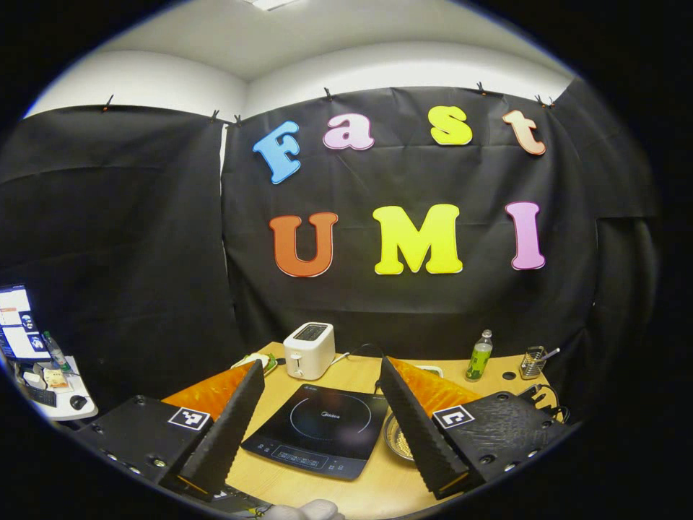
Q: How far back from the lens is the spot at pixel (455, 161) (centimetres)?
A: 76.6
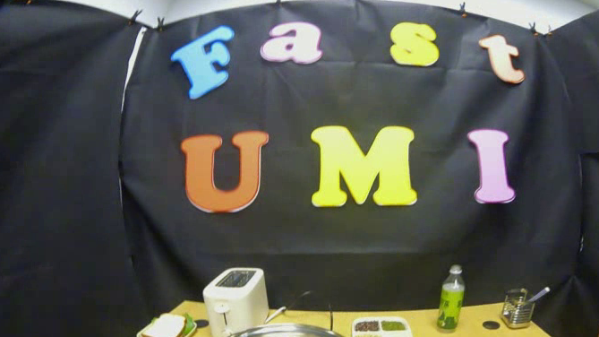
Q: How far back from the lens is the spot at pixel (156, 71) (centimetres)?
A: 107.8
